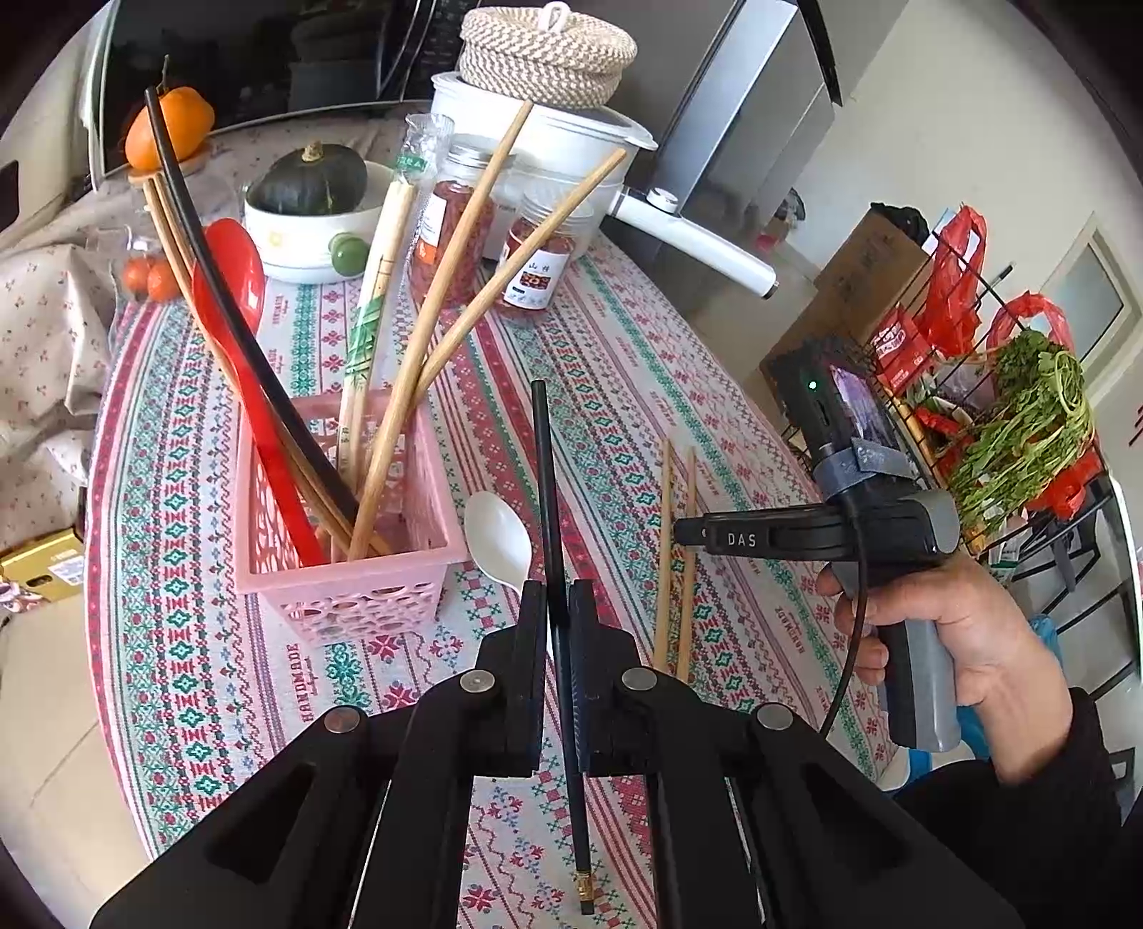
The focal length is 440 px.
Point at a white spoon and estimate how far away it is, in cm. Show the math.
Pixel: (498, 540)
Edge pixels: (481, 491), (514, 590)
Size in pixels = √((514 − 481)² + (590 − 491)²) = 104 px
Real size ≈ 5.9 cm
Distance = focal length × real size / size in pixels = 440 × 5.9 / 104 = 25.0 cm
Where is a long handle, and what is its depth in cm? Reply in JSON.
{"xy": [398, 408], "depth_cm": 15.4}
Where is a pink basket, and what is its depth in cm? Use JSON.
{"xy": [391, 594], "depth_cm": 15.9}
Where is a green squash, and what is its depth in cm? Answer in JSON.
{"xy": [319, 179], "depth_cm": 25.4}
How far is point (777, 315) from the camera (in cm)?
155.3
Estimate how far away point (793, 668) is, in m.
0.268
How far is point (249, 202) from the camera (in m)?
0.246
